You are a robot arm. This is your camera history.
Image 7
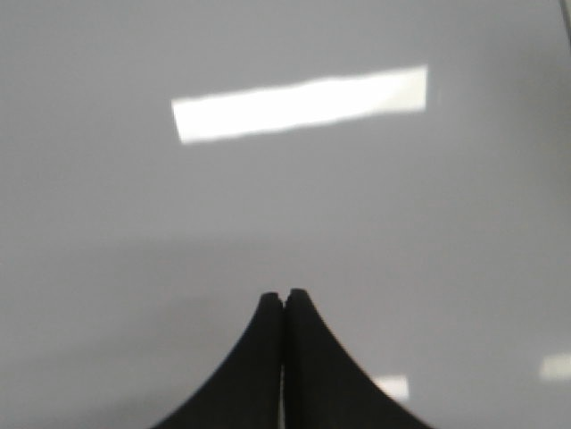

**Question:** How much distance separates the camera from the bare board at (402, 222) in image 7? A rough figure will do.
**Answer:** 197 mm.

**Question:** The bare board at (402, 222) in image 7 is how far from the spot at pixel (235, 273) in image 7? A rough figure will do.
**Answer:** 78 mm.

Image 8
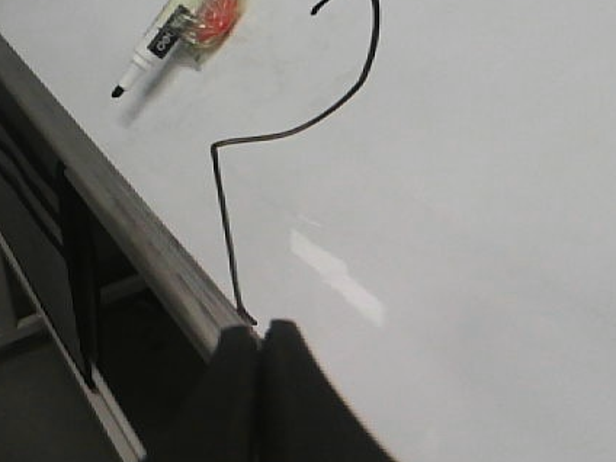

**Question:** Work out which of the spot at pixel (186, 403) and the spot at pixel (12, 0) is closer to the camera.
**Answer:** The spot at pixel (186, 403).

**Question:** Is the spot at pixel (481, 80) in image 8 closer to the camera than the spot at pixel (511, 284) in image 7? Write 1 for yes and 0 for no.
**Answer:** 0

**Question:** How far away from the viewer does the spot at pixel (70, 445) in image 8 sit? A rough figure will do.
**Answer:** 1160 mm.

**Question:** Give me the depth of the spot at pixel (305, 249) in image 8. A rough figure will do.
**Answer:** 289 mm.

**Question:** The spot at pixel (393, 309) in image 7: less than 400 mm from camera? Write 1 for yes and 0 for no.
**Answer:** 1

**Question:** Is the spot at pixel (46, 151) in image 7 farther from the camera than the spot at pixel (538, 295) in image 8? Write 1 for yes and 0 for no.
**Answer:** 0

